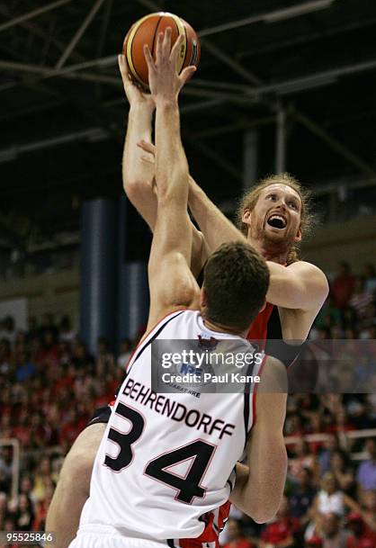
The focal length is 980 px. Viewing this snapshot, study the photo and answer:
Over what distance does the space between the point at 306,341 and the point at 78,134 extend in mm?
15373

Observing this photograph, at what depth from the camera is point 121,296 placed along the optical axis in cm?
1805

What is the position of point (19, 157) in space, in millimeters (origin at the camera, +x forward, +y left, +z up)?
(21376, 3686, 2536)

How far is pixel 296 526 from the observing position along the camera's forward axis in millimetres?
10007

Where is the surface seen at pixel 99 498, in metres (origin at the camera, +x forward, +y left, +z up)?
(3.14, 0.28, -0.72)

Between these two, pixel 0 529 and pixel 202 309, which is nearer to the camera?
pixel 202 309

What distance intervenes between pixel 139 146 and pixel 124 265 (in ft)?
46.3

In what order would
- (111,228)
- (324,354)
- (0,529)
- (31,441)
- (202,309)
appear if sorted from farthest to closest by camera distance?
(111,228) > (31,441) > (0,529) > (324,354) > (202,309)

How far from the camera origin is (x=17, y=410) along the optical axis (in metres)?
17.1

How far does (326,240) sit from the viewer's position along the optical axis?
60.4 ft

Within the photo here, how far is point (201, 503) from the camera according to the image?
311 centimetres

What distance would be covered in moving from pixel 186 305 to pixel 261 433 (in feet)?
1.61

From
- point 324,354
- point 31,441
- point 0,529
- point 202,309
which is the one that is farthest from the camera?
point 31,441

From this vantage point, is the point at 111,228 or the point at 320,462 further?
the point at 111,228

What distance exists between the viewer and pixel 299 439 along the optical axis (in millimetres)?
10984

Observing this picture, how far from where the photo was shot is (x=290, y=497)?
1039 cm

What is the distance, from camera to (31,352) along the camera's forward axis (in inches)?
758

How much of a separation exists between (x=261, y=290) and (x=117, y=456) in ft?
2.33

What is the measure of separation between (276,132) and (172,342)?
49.9 ft

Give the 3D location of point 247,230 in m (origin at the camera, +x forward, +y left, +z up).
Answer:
(4.46, -0.27, 0.20)

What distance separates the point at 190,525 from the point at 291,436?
28.5 feet

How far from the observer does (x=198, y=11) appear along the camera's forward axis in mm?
15502
